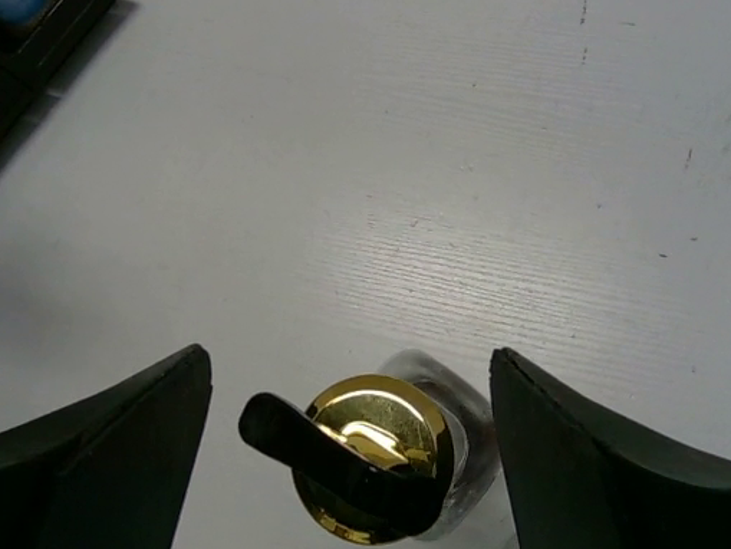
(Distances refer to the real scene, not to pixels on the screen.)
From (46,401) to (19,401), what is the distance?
0.025 meters

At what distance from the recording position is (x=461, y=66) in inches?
16.74

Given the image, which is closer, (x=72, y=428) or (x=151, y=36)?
(x=72, y=428)

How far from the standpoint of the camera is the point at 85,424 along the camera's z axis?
9.0 cm

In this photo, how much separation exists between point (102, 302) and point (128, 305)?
24 mm

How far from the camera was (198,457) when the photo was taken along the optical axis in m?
0.396

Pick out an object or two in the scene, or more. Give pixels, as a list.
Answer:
- gold-spouted bottle [374,460]

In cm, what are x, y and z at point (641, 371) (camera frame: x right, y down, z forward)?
(17.3, 6.1, 34.7)

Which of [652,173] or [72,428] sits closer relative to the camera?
[72,428]

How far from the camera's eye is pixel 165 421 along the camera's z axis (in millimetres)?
115

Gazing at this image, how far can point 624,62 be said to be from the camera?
39.8 cm

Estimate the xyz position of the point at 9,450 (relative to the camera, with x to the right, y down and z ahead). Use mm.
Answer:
(-50, 25, 79)

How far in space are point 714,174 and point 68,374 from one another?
0.488 m

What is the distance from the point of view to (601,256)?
0.369 meters

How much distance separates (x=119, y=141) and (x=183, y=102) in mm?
63

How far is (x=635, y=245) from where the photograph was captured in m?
0.366

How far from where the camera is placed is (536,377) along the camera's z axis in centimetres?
11.7
